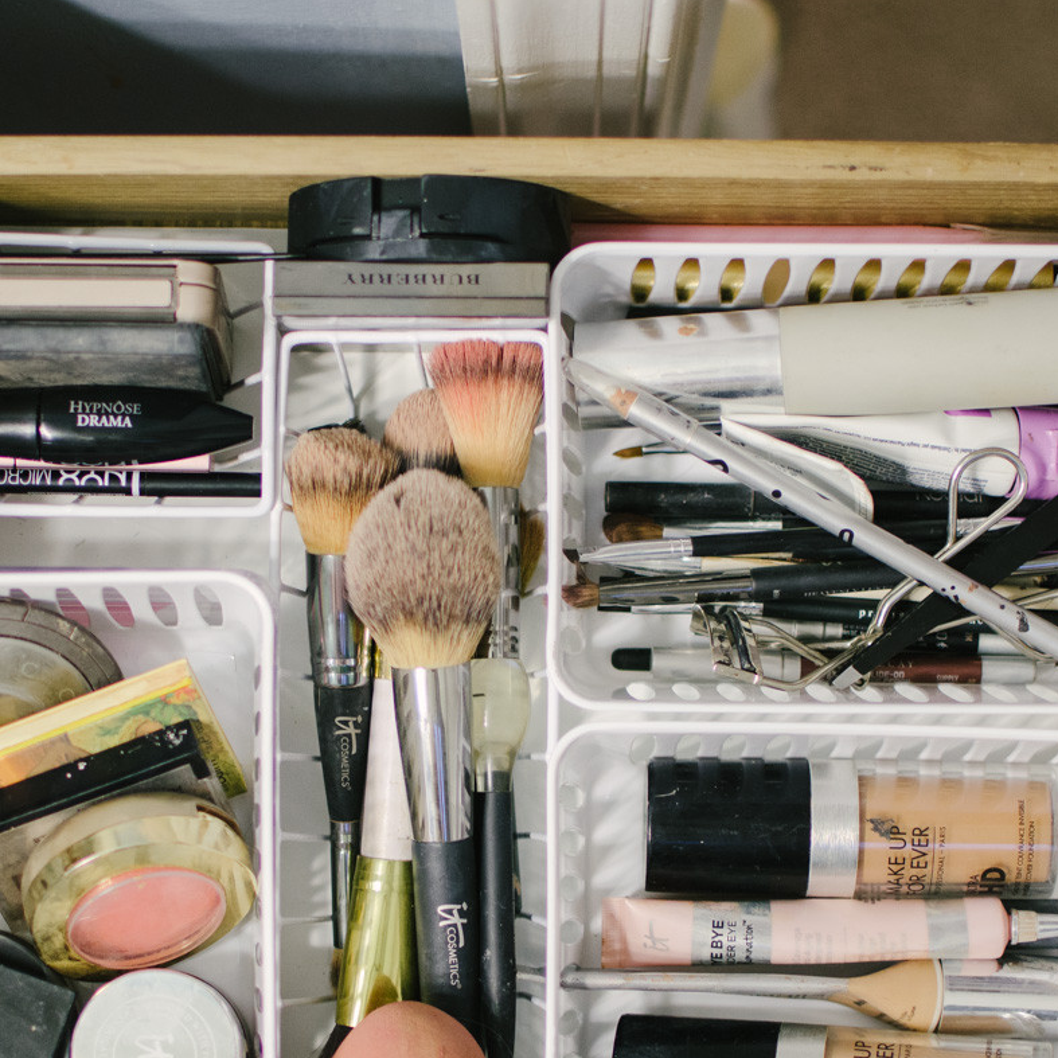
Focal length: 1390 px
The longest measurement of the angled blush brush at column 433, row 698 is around 0.15 m.
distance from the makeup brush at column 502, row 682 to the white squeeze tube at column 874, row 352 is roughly 0.13 m
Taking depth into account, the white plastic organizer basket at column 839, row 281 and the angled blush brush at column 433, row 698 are 0.16 m apart.
